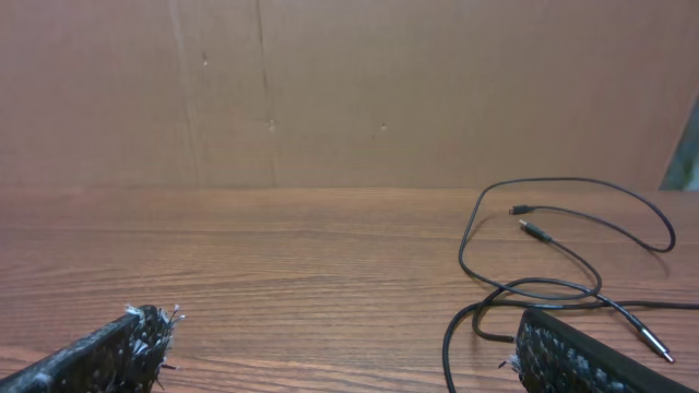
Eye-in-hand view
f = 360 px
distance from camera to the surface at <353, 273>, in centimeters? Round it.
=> 41
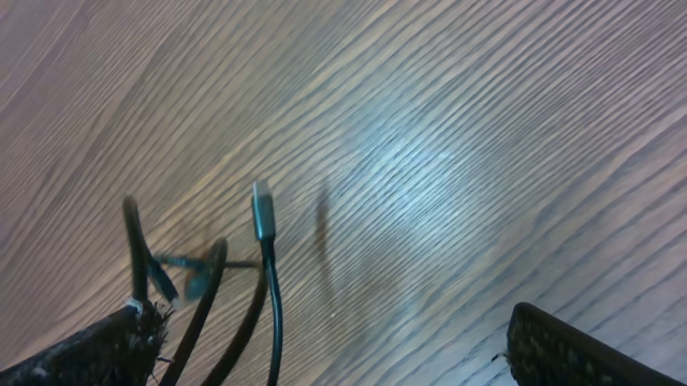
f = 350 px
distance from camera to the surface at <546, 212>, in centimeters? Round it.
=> 20
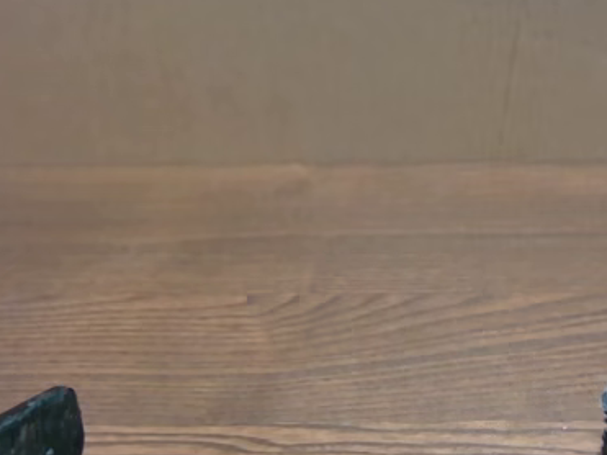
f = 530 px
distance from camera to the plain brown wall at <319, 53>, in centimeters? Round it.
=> 57
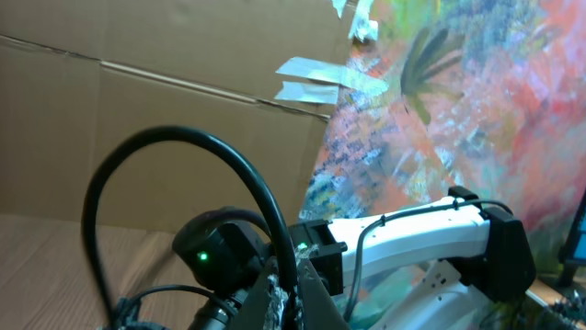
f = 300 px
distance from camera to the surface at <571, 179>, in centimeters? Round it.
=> 119
